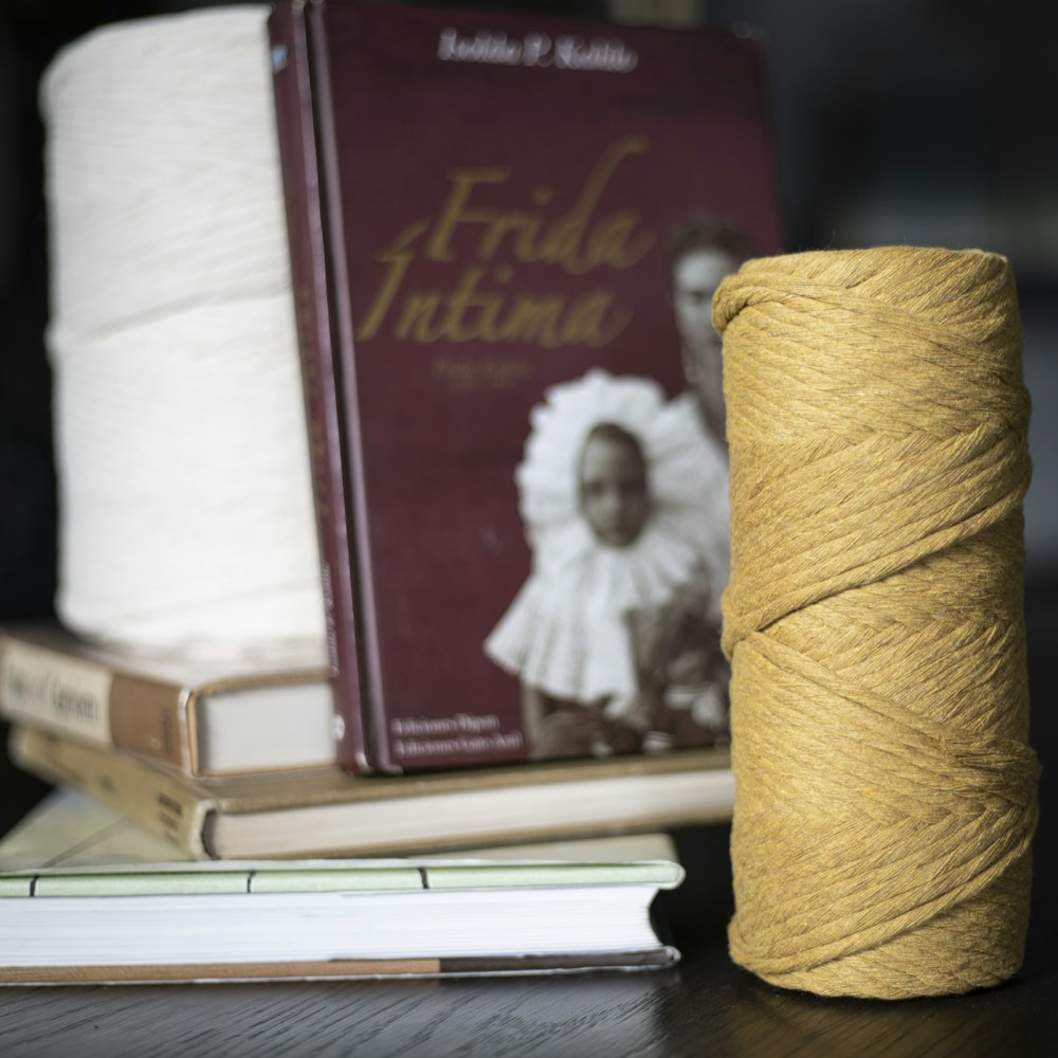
The distance separating the tan hardcover book at (390, 802) and the book spine at (116, 785) is roughly 0.098 m.
